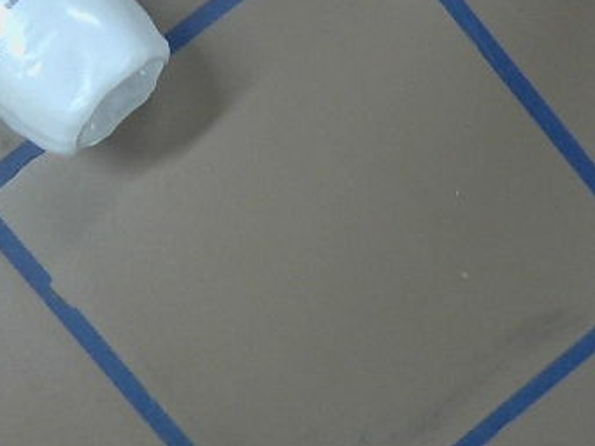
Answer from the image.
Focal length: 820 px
distance camera point 557,102
Answer:
Estimated at 0.396 m.
In this picture, how far from the camera is point 257,16?
Answer:
0.393 m from the camera.
Say the depth of point 232,332.
Answer:
I'd say 0.394 m.
So how far away from us is point 364,374 in this picture?
Answer:
I'd say 0.396 m.
Need depth of point 250,297 from the camera.
Answer:
Estimated at 0.394 m.
